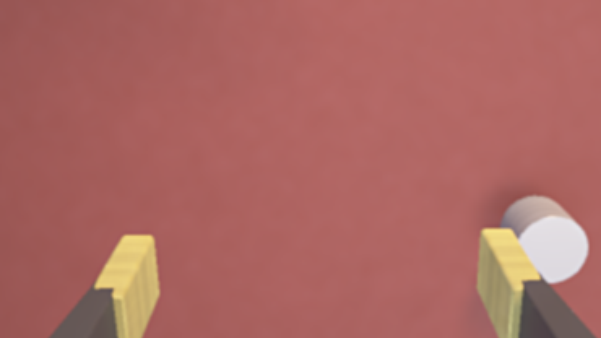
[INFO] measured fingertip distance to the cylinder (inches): 7
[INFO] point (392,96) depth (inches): 12
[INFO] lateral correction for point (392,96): right
